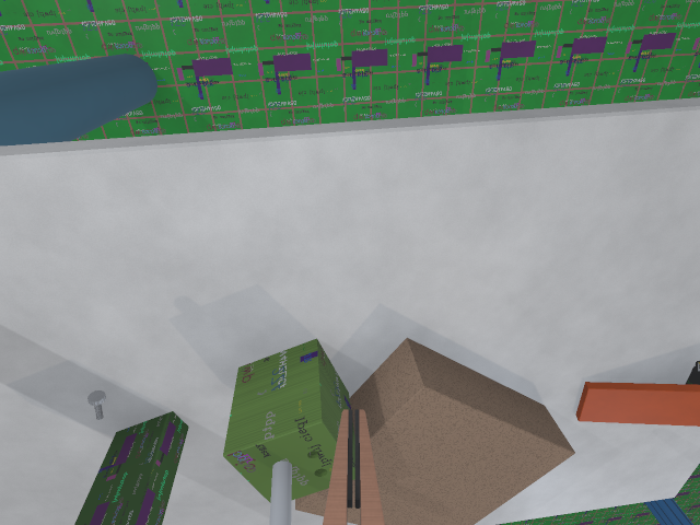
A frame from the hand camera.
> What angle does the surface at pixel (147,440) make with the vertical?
approximately 0 degrees
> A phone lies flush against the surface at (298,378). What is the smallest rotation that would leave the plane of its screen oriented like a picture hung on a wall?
approximately 0 degrees
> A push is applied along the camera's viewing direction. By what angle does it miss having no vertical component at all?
approximately 58 degrees
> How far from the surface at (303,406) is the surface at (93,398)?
approximately 18cm
